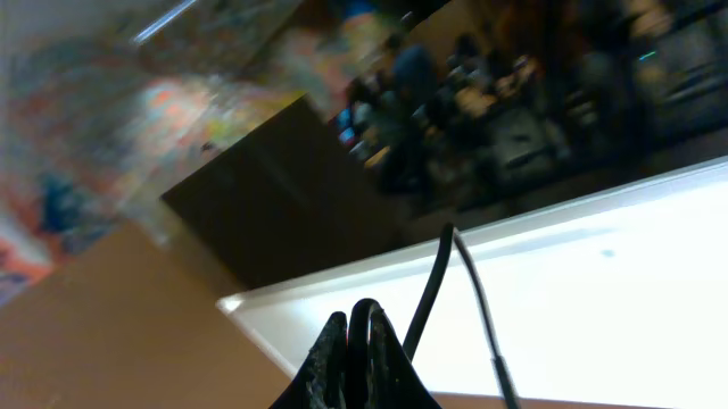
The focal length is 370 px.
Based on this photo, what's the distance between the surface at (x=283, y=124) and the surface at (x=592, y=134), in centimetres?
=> 167.5
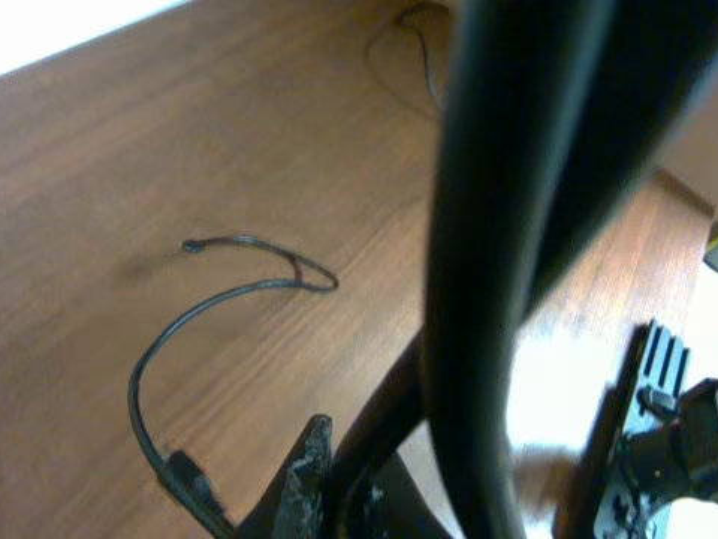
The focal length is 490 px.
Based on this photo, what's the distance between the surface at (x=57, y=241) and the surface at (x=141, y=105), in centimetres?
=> 19.6
